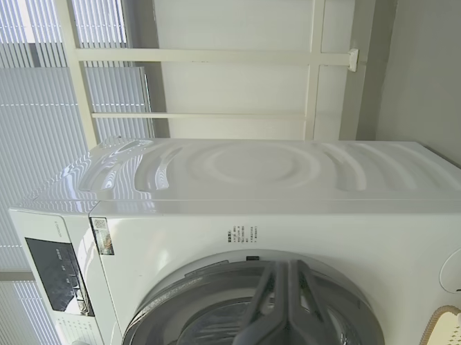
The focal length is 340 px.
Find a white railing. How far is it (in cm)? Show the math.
Position in the image: (78, 55)
Edge pixels: (66, 57), (320, 48)
Apparent span = √((320 - 66)² + (57 - 48)²) = 254 px
Physical span ≈ 75.4 cm
Distance = focal length · physical span / apparent span = 340 · 75.4 / 254 = 100.9 cm
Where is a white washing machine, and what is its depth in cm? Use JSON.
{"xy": [155, 230], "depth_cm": 46.8}
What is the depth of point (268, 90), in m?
1.182
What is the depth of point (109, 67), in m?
1.102
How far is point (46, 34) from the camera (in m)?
1.094
